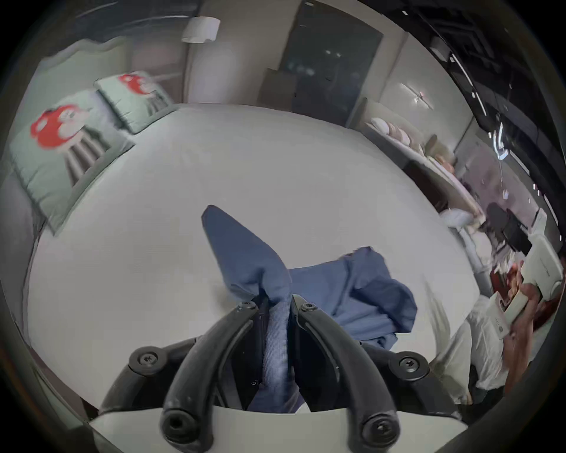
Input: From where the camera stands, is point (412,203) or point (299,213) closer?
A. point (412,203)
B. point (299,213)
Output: B.
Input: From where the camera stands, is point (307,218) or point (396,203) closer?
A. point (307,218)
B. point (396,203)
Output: A.
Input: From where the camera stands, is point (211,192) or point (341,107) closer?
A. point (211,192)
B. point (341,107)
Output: A.
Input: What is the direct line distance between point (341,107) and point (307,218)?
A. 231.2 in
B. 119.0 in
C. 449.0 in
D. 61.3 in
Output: B.
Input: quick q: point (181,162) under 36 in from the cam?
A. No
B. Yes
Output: B.
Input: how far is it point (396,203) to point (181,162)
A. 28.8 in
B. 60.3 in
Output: A.
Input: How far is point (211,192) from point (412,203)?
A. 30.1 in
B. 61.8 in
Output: A.
